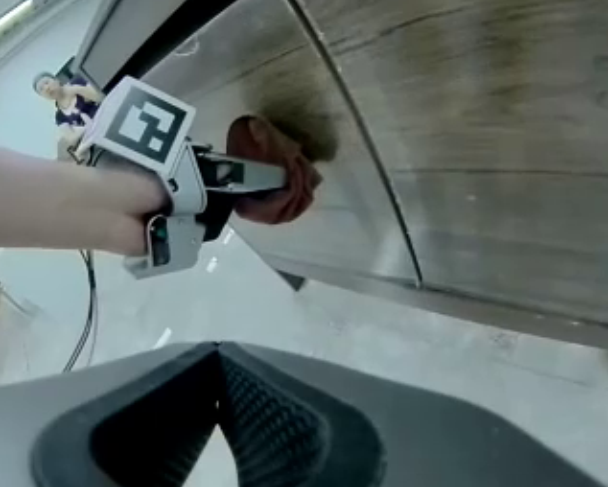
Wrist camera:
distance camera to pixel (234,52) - 22 cm
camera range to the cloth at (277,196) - 29 cm
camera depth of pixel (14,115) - 261 cm
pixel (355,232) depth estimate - 41 cm
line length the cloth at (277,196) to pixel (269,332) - 59 cm
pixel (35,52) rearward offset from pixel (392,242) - 222 cm
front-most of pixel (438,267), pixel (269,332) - Pixel (438,267)
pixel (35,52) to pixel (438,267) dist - 545 cm
